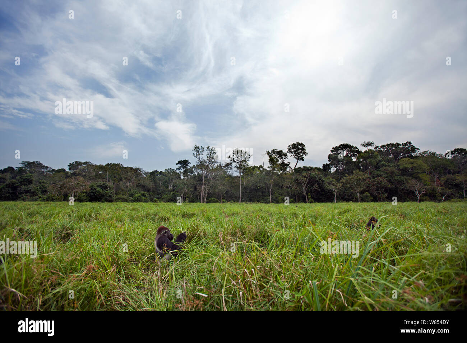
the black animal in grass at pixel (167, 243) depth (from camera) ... 4.60 meters.
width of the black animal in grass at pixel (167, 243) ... 0.64 meters.
